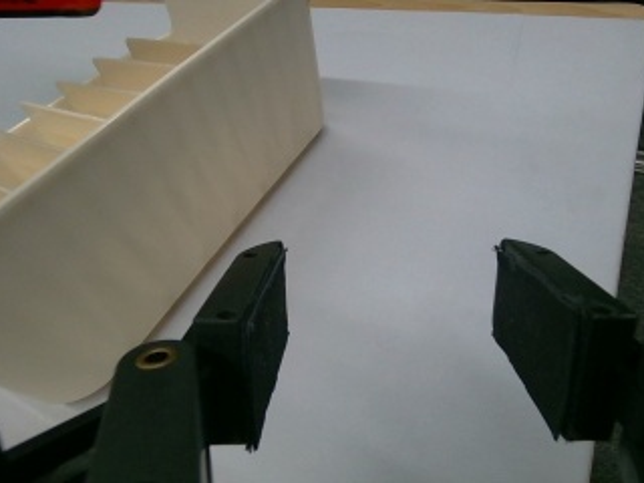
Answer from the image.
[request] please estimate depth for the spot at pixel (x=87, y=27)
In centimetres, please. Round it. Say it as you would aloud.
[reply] Fifty-two centimetres.
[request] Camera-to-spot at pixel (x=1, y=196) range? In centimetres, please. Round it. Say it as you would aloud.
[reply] Twenty-five centimetres.
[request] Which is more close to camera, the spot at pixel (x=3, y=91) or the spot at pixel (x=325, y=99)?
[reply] The spot at pixel (x=325, y=99).
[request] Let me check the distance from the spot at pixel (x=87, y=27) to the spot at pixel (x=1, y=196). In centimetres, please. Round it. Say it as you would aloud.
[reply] Thirty-six centimetres.
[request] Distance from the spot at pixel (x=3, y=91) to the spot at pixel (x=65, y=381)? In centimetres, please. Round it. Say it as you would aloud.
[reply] Thirty-eight centimetres.
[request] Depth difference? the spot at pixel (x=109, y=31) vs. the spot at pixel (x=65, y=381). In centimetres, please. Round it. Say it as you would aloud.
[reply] Thirty-two centimetres.
